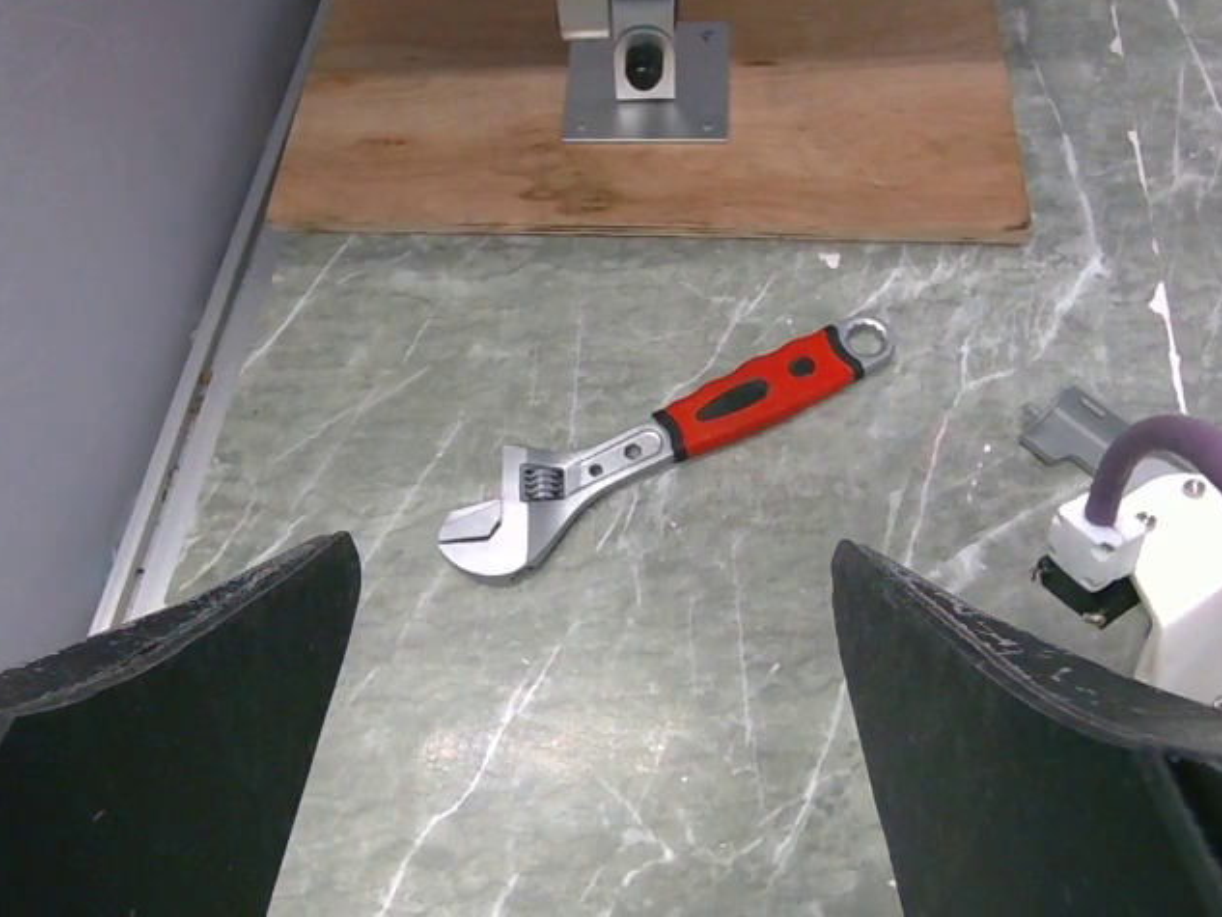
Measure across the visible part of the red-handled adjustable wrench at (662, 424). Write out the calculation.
Physical size ≈ 23.2 cm
Opposite edges: (443, 553), (836, 323)
Size in pixels = sqrt((836 - 443)^2 + (553 - 323)^2) = 455 px
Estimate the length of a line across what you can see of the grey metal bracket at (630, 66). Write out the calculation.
Physical size ≈ 10.0 cm
Opposite edges: (568, 66), (728, 66)
Size in pixels = 728 - 568 = 160 px
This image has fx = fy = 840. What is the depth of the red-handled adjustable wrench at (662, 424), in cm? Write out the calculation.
Distance from the camera = focal length * physical size / size in pixels = 840 * 23.2 / 455 = 42.8 cm
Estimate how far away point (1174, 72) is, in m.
0.514
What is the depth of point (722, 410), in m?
0.419
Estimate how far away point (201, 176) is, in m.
0.502
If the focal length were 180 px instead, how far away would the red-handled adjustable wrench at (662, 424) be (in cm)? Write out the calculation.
Distance from the camera = focal length * physical size / size in pixels = 180 * 23.2 / 455 = 9.2 cm
